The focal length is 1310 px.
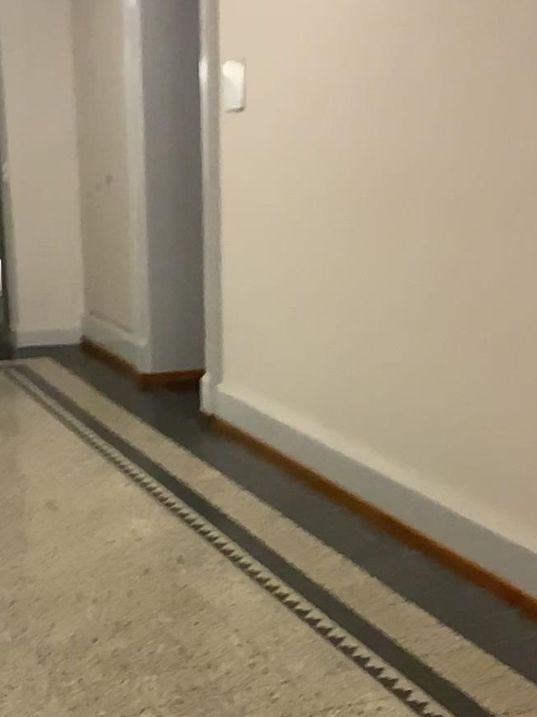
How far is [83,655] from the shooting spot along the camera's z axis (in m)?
3.66

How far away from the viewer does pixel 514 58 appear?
410 cm

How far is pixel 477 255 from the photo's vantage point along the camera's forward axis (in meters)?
4.35

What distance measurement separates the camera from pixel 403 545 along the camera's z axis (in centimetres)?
461

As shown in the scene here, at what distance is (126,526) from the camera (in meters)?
4.79

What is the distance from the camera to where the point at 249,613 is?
3.97 metres

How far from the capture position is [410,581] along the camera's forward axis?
13.8 ft

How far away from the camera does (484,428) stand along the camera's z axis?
4.38 m
